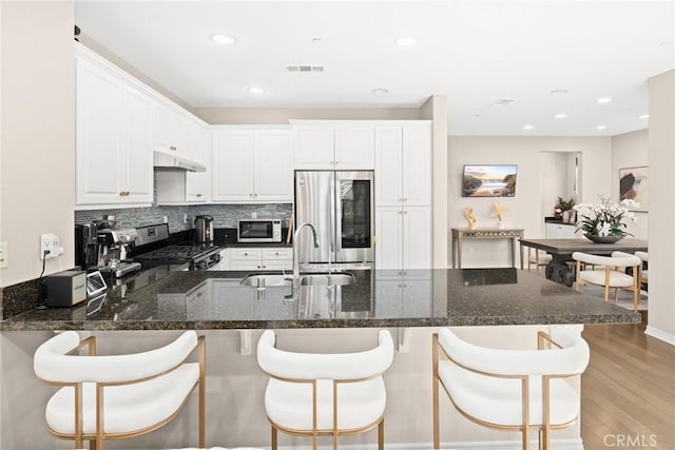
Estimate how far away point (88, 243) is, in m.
2.50
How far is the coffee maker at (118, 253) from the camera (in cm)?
271.7
